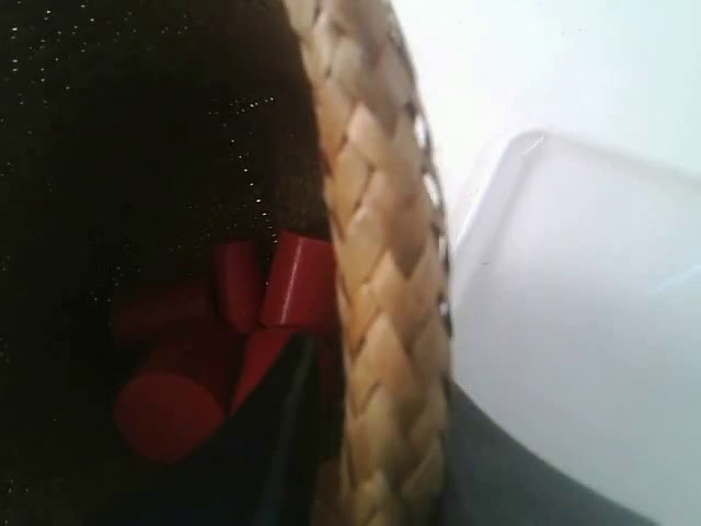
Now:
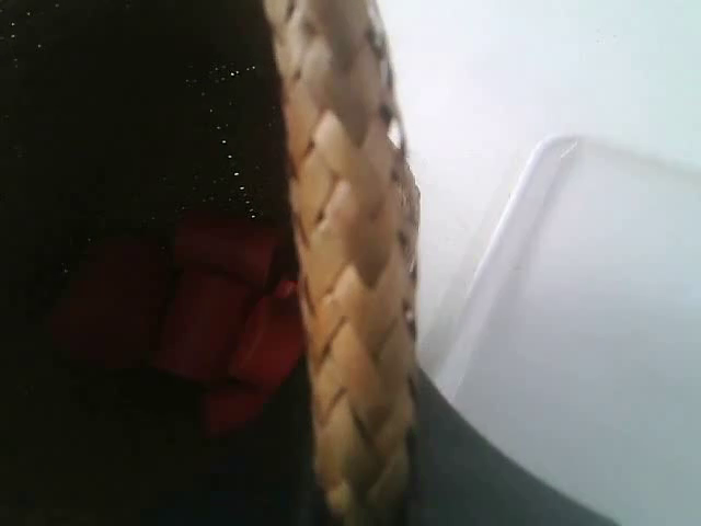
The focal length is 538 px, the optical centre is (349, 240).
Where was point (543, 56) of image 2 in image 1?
[508, 53]
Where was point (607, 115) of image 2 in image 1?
[570, 111]
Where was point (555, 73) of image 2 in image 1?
[520, 70]
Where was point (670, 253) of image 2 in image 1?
[633, 246]
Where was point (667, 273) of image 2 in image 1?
[630, 265]
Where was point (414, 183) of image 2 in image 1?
hidden
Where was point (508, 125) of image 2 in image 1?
[475, 122]
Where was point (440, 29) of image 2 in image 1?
[406, 26]
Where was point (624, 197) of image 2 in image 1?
[588, 192]
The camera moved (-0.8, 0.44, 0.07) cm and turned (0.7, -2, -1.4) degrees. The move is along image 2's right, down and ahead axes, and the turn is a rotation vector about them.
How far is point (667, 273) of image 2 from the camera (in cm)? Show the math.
Same point in image 1: (630, 265)
Lens distortion: small
With the camera's turn undone = (630, 265) rotated by (-0.7, 2, 1.4) degrees = (654, 279)
Disparity in x = 654 − 667 = -13 px
Pixels from centre = 654 − 349 = 305 px
Depth = (focal length × move right − pixels from centre × move ahead) / disparity = (538 × (-0.8) − 305 × 0.07) / (-13) = (-430.4 − 21.35) / (-13) = -451.75 / (-13) = 34.8 cm
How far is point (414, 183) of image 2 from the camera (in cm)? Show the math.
Same point in image 1: hidden, so can't triangulate
Depth by eye ≈ 39.8 cm
